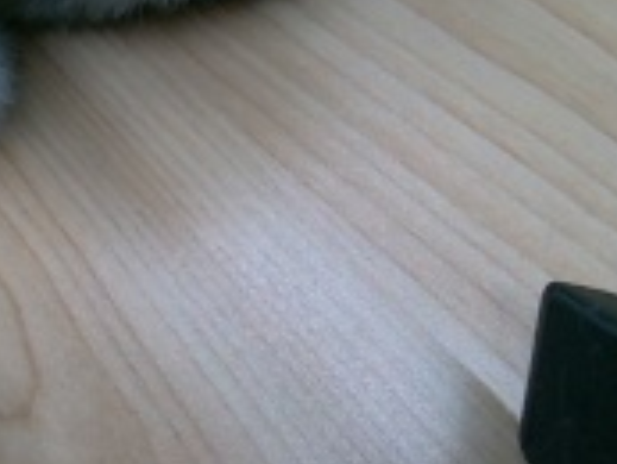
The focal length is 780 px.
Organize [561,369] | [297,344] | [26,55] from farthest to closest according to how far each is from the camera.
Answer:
[26,55] → [297,344] → [561,369]

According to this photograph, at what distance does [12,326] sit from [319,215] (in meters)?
0.05

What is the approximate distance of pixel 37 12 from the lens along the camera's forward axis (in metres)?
0.13

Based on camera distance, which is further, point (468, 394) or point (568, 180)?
point (568, 180)

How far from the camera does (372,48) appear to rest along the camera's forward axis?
14.3 centimetres

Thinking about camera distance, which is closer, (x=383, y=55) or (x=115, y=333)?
(x=115, y=333)

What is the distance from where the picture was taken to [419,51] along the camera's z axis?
144mm

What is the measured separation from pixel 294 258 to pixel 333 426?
0.03m

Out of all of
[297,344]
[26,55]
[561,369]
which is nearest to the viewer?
[561,369]

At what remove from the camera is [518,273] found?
4.81 inches

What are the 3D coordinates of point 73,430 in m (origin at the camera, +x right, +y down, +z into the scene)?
(-0.031, 0.026, 0.097)

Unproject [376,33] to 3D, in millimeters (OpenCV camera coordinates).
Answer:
(11, -35, 145)

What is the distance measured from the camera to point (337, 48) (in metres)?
0.14

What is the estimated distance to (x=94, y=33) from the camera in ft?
0.44

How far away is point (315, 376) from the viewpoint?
0.11m

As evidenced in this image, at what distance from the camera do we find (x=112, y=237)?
0.11m

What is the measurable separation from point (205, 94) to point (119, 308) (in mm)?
42

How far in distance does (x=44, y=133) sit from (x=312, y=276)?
0.160 feet

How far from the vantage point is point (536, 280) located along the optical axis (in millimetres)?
122

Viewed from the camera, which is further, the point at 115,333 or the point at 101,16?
the point at 101,16

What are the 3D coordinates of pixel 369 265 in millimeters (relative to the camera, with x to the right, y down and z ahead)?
(8, 5, 119)

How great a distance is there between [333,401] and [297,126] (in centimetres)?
4.7
